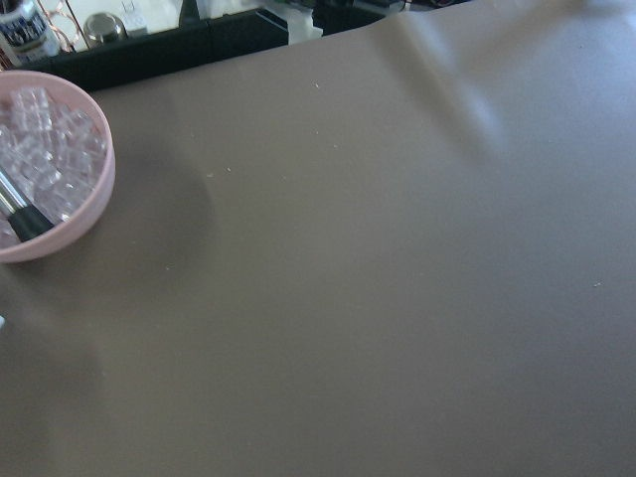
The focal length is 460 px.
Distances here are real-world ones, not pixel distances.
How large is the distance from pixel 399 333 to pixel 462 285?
91 millimetres

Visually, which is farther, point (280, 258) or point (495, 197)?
point (495, 197)

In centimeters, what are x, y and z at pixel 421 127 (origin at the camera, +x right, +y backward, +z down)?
(13.0, -58.2, -14.3)

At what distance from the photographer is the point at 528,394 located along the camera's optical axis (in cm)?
47.7

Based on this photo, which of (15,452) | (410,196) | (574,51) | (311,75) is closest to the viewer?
(15,452)

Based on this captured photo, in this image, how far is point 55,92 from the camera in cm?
46.8

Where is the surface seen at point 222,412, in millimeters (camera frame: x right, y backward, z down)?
(-92, -442, 164)

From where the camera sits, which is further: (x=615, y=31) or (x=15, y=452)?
(x=615, y=31)

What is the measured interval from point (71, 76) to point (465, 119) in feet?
1.612

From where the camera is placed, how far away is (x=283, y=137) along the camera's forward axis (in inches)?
21.96

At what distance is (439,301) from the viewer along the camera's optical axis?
1.652ft

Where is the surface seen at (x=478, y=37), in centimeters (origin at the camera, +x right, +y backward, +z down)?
(22.4, -64.7, -28.6)

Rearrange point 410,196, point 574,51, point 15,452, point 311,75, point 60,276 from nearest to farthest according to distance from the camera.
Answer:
1. point 15,452
2. point 60,276
3. point 410,196
4. point 311,75
5. point 574,51

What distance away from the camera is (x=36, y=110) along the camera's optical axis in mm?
468

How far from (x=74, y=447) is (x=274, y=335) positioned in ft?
0.681

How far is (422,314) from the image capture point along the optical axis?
49.6 cm

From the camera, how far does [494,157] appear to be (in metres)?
0.577

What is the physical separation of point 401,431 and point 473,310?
15.0 centimetres

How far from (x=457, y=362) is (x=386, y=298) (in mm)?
98

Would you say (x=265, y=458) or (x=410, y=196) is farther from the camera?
(x=410, y=196)

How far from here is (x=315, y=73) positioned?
1.962 feet

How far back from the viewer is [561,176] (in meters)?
0.576

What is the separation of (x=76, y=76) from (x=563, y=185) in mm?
612
